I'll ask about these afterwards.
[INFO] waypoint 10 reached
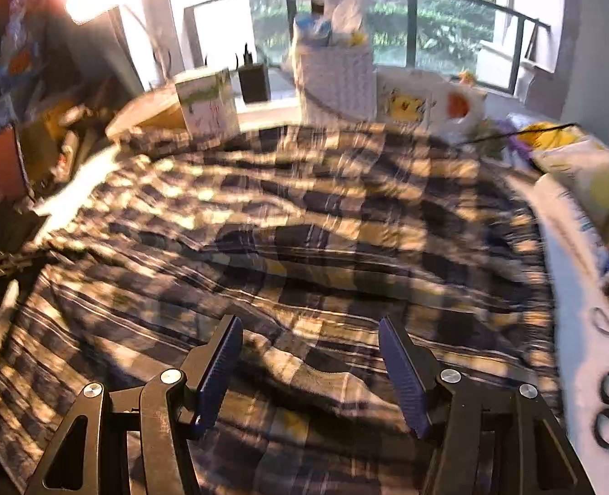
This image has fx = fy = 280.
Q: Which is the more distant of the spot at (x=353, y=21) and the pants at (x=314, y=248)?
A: The spot at (x=353, y=21)
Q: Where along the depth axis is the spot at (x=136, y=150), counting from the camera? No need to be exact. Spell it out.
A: Thirty-two centimetres
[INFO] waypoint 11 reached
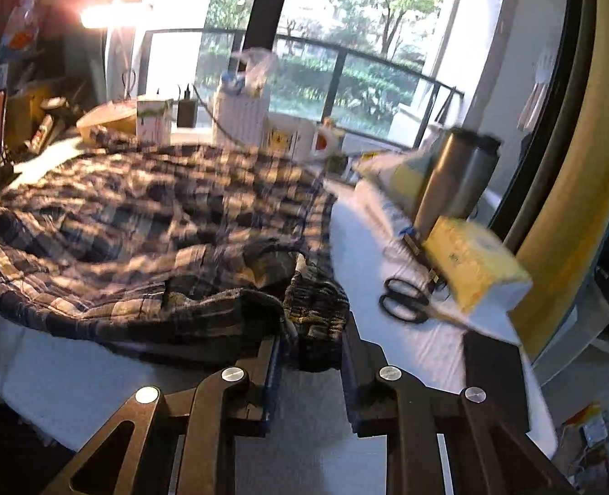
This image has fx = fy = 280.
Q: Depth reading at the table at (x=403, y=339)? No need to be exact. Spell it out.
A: Twenty-two centimetres
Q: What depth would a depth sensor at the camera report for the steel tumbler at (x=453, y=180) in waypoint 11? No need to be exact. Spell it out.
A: Thirty-one centimetres
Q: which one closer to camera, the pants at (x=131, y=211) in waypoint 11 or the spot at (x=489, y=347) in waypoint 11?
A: The spot at (x=489, y=347) in waypoint 11
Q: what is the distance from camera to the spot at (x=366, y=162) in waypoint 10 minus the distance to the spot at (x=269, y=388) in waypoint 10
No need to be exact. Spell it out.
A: Twelve centimetres
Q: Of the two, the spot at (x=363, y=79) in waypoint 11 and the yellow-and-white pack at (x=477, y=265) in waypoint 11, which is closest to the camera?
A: The yellow-and-white pack at (x=477, y=265) in waypoint 11
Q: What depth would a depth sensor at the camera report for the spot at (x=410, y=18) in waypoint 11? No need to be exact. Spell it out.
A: One hundred seventy-eight centimetres
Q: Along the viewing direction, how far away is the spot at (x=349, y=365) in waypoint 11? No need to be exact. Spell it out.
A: Eight centimetres
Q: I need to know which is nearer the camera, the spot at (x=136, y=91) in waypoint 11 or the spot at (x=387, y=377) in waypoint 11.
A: The spot at (x=387, y=377) in waypoint 11
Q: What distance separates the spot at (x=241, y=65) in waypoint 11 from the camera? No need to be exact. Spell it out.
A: Fifty-one centimetres
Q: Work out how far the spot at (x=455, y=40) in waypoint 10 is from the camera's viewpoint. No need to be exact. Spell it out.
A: One hundred thirty-two centimetres
